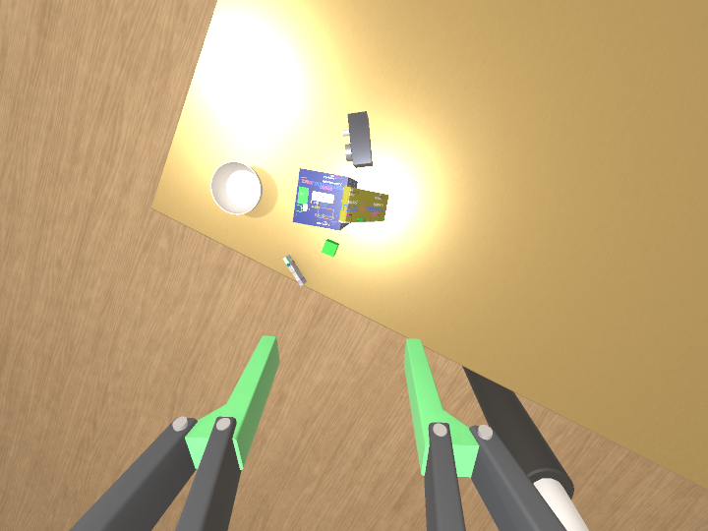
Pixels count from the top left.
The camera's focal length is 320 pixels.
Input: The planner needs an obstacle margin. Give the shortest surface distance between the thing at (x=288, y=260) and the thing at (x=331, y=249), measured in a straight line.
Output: about 5.2 cm
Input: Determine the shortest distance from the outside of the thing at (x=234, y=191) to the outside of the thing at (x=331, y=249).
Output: about 11.6 cm
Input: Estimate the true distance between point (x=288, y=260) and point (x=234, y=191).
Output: about 13.9 cm
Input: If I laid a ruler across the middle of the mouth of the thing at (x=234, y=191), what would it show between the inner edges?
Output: about 7.5 cm
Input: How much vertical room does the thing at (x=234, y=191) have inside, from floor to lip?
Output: about 2.8 cm
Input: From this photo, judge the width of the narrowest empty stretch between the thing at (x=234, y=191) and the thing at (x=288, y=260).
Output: about 8.7 cm
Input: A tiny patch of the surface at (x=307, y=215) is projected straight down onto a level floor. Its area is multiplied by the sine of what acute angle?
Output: about 90°
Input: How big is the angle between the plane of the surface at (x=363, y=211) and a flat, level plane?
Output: about 71°
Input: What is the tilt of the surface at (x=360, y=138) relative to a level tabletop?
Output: about 0°
